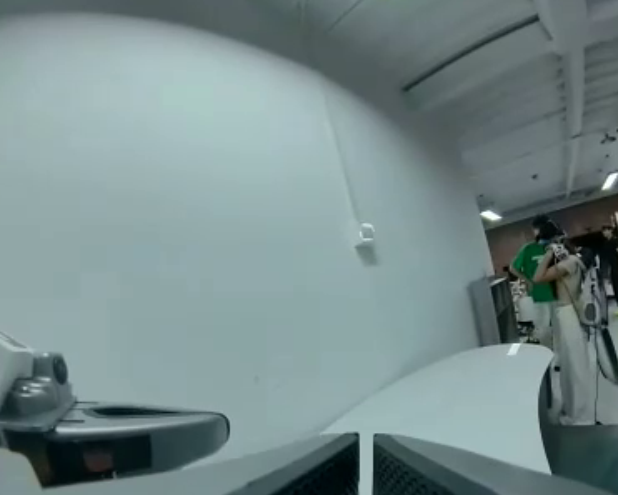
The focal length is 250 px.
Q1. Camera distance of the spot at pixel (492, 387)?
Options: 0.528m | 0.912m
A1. 0.528m

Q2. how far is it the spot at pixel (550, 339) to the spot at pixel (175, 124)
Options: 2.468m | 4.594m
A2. 2.468m

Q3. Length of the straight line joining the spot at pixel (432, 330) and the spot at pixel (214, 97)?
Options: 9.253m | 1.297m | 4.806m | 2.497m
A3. 1.297m

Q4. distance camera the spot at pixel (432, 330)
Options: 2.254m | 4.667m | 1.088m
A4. 1.088m

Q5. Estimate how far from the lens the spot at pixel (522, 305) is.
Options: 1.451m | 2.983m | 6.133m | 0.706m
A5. 1.451m

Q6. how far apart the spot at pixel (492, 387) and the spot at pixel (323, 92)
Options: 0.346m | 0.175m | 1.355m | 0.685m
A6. 1.355m

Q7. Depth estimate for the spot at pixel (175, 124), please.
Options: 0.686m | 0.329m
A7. 0.686m

